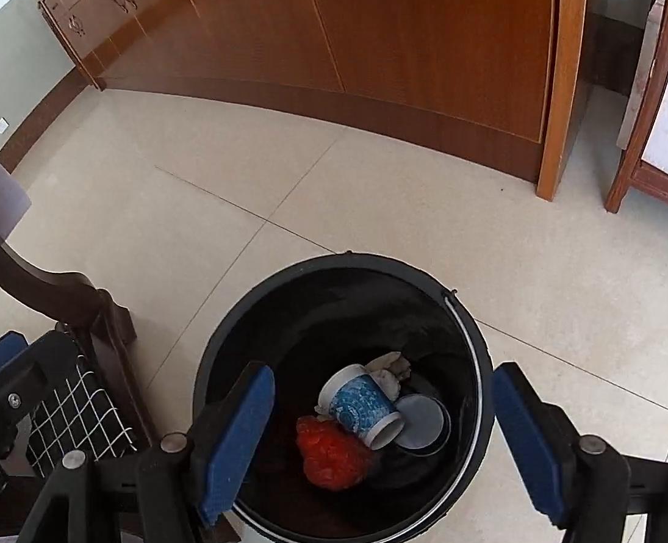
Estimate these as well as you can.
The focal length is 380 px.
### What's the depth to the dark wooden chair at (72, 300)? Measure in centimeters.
55.3 centimeters or so.

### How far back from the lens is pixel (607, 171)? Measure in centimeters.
53.1 centimeters or so.

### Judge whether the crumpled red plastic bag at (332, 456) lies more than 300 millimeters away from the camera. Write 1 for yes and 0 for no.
1

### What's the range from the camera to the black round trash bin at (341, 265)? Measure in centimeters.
About 31.4 centimeters from the camera.

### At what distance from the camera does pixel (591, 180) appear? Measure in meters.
Pixel (591, 180) sits about 0.534 meters away.

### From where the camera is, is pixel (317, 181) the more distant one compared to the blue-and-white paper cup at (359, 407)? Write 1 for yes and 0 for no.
1

